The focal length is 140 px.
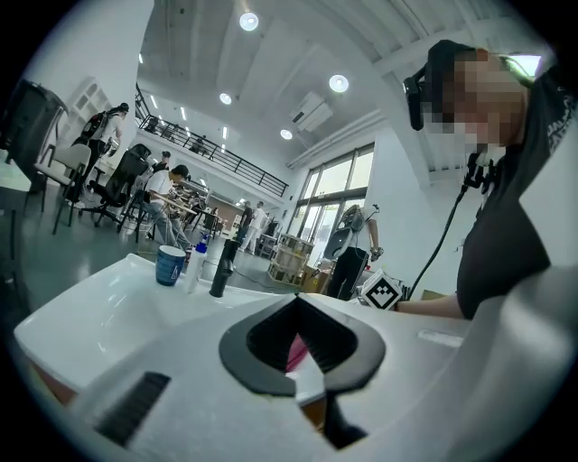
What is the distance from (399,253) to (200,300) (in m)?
2.638

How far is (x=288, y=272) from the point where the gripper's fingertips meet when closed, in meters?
2.529

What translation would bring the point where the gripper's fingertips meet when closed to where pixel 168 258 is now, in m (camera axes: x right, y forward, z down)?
(-0.323, 0.156, 0.023)

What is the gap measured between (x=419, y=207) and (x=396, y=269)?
1148 mm

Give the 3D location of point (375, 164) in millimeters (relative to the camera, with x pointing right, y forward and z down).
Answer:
(2016, 2946, -1584)

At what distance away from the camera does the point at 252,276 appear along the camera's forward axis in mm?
2230

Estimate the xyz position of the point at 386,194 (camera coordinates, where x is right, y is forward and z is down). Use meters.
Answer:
(1.915, 2.506, -0.702)

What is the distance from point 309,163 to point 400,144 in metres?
4.102

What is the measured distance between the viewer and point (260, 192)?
6.033 metres

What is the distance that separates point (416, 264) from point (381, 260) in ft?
2.016

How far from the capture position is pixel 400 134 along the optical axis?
125.0 centimetres

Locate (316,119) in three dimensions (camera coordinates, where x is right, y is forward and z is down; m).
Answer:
(0.804, 4.182, -3.964)

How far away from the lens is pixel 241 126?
525.5cm

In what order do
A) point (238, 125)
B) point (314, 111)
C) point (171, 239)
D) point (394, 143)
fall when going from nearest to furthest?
point (171, 239) → point (394, 143) → point (314, 111) → point (238, 125)

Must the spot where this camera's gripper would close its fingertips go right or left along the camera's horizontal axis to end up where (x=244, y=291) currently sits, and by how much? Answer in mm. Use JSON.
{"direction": "left", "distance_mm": 192}

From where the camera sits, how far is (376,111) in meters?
2.766

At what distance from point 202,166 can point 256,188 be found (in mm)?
2489

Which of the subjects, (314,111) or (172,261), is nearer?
(172,261)

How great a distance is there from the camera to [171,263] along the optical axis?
270mm

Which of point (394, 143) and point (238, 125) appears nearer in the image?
point (394, 143)

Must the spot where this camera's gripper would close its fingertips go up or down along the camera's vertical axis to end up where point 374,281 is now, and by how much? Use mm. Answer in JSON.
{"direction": "down", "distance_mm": 59}

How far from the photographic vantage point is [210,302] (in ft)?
1.043

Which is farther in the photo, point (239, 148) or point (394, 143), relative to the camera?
point (239, 148)

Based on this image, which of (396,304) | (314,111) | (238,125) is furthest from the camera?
(238,125)

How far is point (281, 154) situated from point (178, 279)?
7327 mm

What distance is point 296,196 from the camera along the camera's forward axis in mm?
6052

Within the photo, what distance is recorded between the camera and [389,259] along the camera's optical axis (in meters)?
2.066
